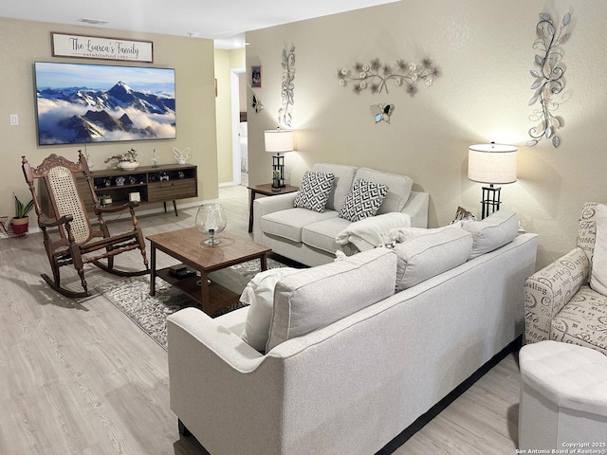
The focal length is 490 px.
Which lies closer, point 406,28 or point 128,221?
point 406,28

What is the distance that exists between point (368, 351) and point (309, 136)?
4021 millimetres

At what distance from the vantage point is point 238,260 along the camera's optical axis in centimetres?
340

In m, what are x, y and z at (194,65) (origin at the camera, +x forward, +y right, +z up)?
(6.80, -1.51, 2.25)

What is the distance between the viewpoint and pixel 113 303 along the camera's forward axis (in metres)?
3.77

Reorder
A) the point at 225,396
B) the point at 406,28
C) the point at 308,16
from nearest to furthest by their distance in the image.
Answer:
the point at 225,396
the point at 406,28
the point at 308,16

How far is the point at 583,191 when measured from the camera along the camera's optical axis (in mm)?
3406

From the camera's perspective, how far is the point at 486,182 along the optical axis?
359cm

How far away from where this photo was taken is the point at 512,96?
3.70 metres

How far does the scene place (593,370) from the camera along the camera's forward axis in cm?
202

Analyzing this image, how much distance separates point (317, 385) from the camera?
169 centimetres

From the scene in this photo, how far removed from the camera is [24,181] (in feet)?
18.6

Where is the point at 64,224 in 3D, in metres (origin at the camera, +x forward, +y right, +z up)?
(3.87, -1.90, 0.03)

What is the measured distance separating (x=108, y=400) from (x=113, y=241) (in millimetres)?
1824

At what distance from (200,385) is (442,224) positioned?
3003 mm

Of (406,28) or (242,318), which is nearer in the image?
(242,318)

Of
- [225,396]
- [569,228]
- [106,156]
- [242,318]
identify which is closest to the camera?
[225,396]

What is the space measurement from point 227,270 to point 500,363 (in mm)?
2174

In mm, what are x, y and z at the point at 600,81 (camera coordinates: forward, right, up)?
(3229, 1966, 969)

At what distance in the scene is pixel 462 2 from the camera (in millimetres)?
3889

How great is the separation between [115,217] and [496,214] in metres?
5.02

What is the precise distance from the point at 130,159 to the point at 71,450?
458 cm

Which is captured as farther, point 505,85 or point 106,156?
point 106,156
